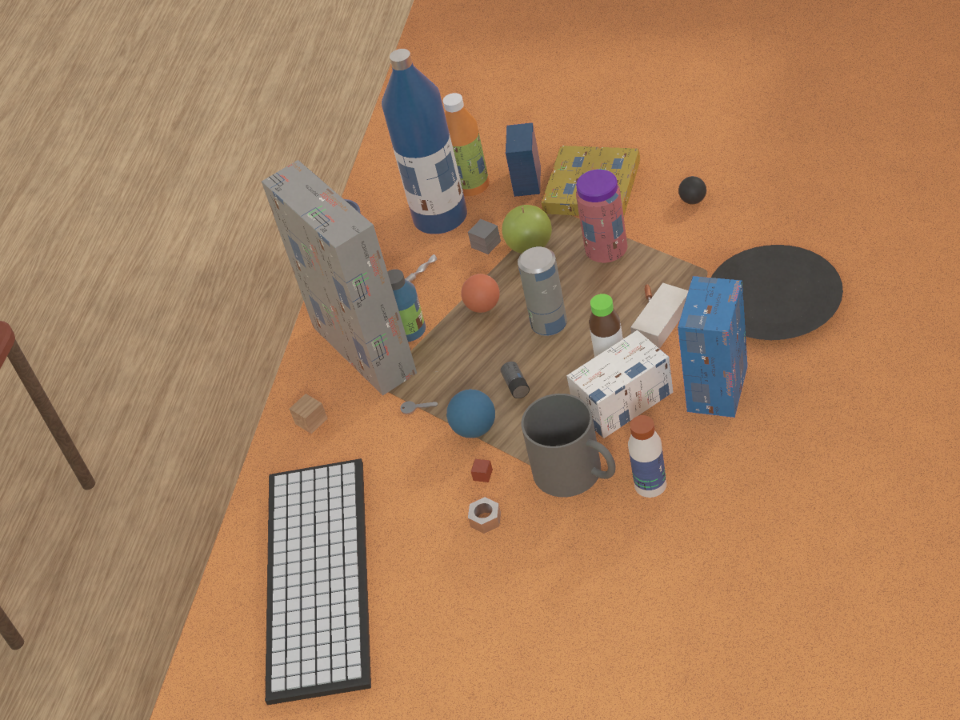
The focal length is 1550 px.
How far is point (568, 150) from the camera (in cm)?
247.3
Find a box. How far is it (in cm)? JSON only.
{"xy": [713, 346], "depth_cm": 198.5}
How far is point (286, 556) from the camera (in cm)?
202.9
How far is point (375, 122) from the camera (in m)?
2.649
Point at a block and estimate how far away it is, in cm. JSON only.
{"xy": [661, 314], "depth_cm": 219.2}
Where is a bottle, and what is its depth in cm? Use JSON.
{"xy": [466, 146], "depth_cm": 240.4}
